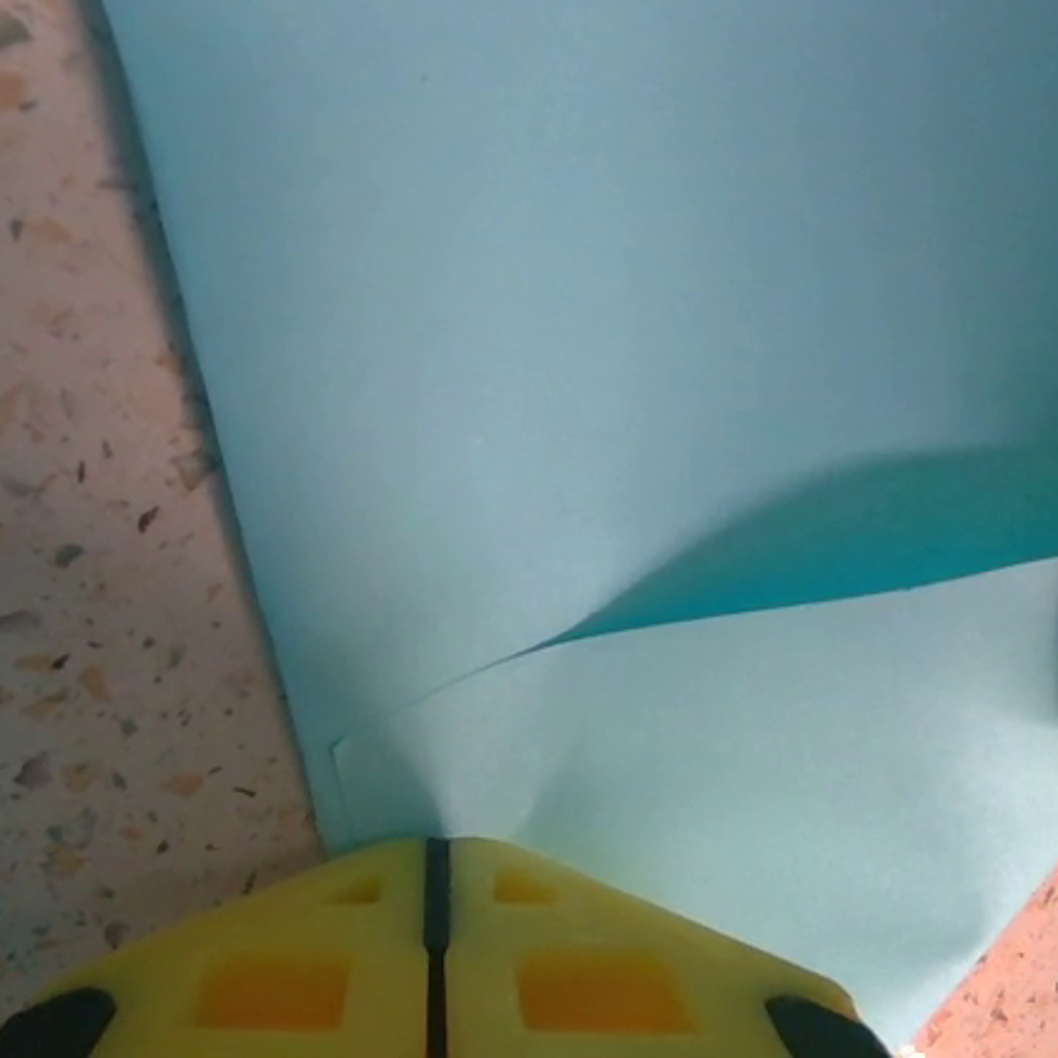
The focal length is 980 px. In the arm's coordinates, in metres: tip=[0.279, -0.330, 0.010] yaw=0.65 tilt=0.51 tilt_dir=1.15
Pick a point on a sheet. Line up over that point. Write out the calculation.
Sheet: at (625, 307)
Where the gripper would land: (432, 883)
Gap right in the image ≈ 0.018 m
Gap up in the image ≈ 0.054 m
Image right, in the arm's axes = (cos(yaw), sin(yaw)) = (cos(0.65), sin(0.65)) = (0.796, 0.605)
Image up, in the arm's axes = (-sin(yaw), cos(yaw)) = (-0.605, 0.796)
Move = gap right * image right + gap up * image up = 0.018 * (0.796, 0.605) + 0.054 * (-0.605, 0.796) = (-0.018, 0.054) m
Target = tip + move = (0.279, -0.330) + (-0.018, 0.054) = (0.261, -0.276) m
Distance to move = sqrt((-0.018)^2 + 0.054^2) = 0.057 m
Lined up already (within 0.02 m)? 0.057 >= 0.02, so no
